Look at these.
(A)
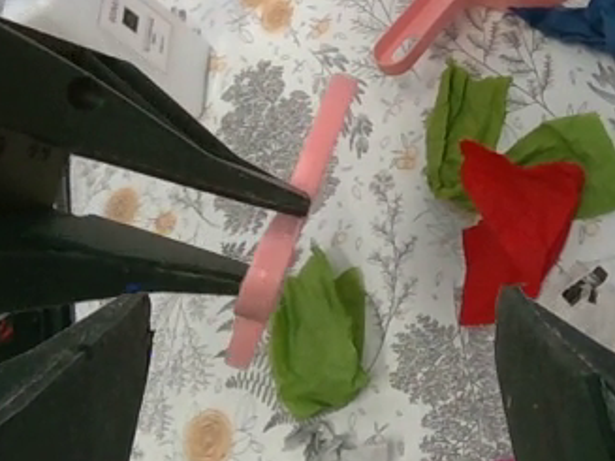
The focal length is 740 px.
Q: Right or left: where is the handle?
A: right
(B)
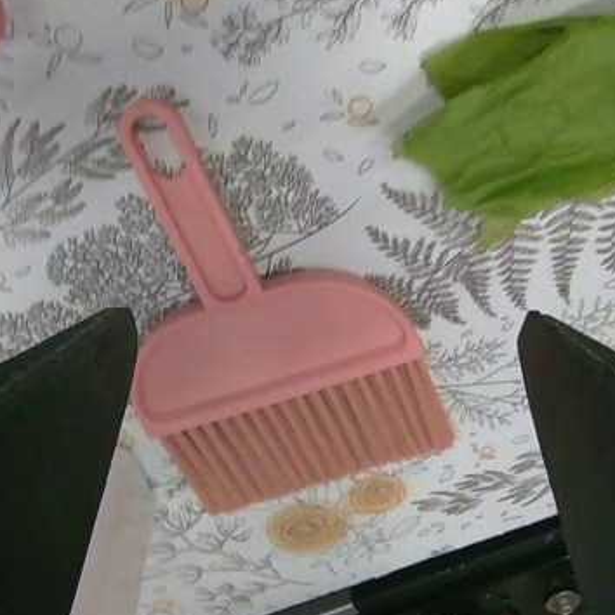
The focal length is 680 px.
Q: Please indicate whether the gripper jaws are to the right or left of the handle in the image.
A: right
